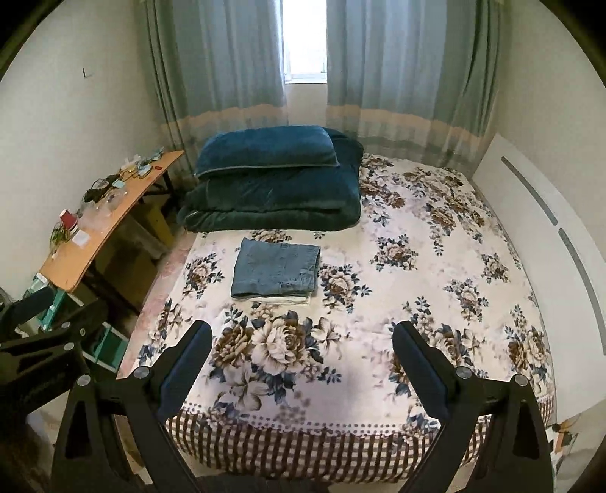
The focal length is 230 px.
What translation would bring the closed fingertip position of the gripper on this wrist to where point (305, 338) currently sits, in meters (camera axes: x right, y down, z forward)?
(0.008, 0.281, 0.750)

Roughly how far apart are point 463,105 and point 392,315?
2.12 m

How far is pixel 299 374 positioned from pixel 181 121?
245.6 centimetres

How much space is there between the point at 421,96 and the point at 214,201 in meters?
1.93

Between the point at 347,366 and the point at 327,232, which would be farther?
the point at 327,232

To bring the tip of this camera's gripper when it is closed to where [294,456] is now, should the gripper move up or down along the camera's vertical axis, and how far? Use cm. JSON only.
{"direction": "down", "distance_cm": 62.7}

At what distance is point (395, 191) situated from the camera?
1534 millimetres

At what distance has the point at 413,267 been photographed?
1106mm

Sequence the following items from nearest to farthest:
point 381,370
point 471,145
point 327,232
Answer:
1. point 381,370
2. point 327,232
3. point 471,145

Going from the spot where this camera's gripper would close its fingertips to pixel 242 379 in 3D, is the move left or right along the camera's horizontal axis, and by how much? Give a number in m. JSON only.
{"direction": "left", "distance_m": 0.224}

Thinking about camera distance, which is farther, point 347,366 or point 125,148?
point 125,148

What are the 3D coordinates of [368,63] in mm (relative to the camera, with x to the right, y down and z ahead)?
(544, -1605, 1419)

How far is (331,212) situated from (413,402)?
99.2cm

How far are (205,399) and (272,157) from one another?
3.986 ft

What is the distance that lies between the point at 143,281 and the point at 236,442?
1565 mm

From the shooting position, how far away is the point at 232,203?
4.044ft

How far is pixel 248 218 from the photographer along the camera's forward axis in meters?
1.25

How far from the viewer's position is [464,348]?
2.691 ft

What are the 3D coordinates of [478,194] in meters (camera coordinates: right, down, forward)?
(1.634, -0.575, 1.687)

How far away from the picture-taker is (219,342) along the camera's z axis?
2.807 ft

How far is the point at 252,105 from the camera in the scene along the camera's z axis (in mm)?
1873

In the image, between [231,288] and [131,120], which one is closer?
[231,288]

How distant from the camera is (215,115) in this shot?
189.8 cm

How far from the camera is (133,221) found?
1.50 m

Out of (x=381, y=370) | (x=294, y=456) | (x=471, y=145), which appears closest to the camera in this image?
(x=294, y=456)

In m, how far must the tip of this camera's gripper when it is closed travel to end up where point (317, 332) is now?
0.81

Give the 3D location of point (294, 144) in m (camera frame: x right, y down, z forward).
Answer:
(-0.054, -0.665, 1.294)
